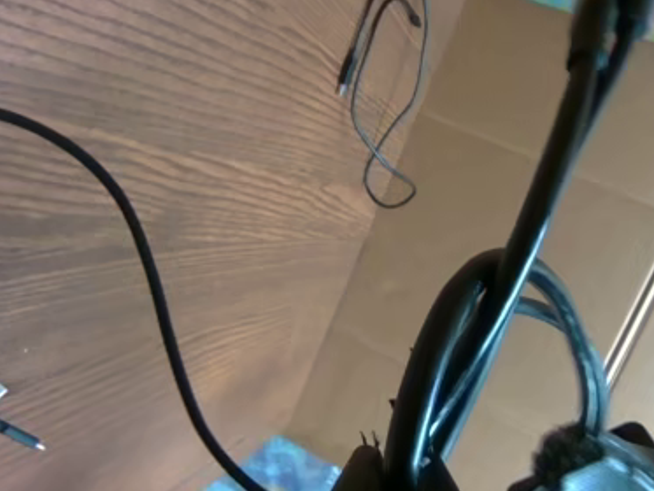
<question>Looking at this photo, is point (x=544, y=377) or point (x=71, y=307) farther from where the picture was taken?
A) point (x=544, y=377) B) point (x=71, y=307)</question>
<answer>A</answer>
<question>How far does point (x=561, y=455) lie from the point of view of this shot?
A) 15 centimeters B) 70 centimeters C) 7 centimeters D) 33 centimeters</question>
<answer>A</answer>
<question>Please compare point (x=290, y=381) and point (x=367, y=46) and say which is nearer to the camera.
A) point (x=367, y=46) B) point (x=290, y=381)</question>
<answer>A</answer>
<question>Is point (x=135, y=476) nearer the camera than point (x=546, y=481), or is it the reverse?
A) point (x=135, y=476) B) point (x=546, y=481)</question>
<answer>B</answer>
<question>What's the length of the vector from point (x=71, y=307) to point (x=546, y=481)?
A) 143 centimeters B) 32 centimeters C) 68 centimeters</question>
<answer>B</answer>
